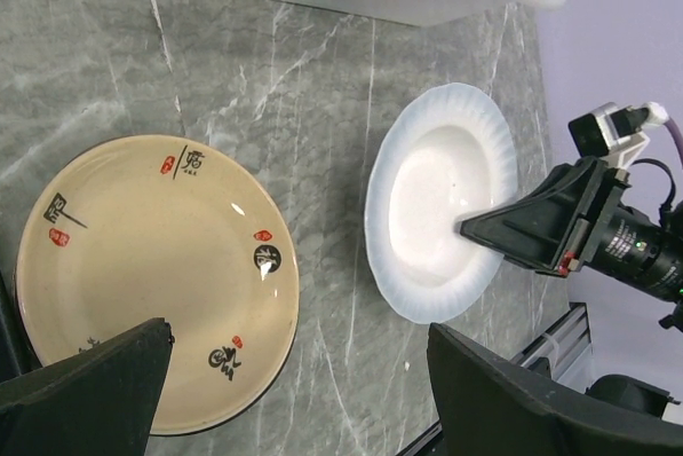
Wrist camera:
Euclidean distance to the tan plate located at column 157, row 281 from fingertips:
0.12 metres
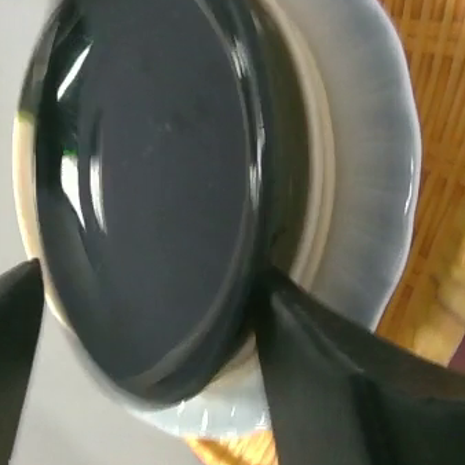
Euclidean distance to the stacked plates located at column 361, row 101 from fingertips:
0.07 metres
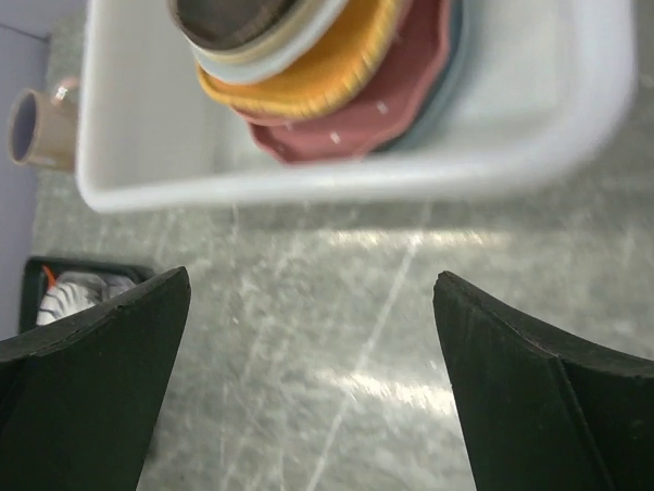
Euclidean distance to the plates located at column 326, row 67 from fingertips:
0.19 metres
